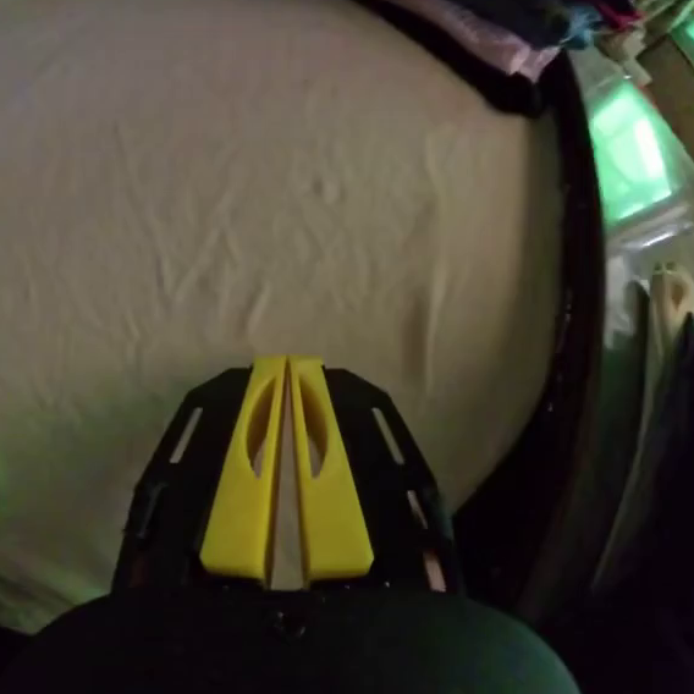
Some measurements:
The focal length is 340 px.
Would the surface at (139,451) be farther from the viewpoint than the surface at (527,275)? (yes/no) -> No
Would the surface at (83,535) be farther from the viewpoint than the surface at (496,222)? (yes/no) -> No
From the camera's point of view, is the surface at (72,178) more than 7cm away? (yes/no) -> Yes
